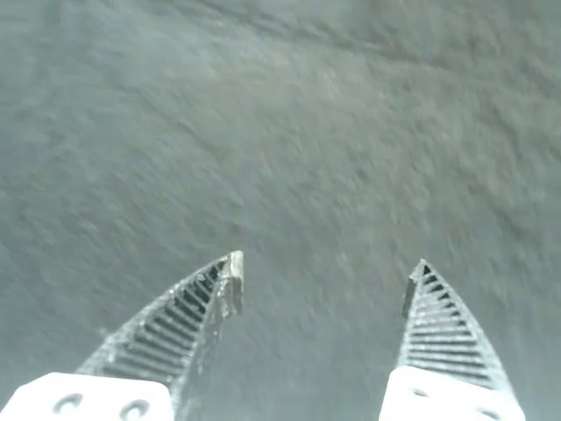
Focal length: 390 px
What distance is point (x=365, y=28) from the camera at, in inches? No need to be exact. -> 8 inches
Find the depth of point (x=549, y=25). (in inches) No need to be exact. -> 8 inches
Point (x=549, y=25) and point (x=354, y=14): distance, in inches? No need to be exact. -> 4 inches
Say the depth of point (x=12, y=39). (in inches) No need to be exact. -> 7 inches
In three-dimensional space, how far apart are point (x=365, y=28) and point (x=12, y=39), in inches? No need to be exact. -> 7 inches
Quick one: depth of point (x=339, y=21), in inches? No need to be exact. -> 8 inches
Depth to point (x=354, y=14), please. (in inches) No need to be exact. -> 8 inches
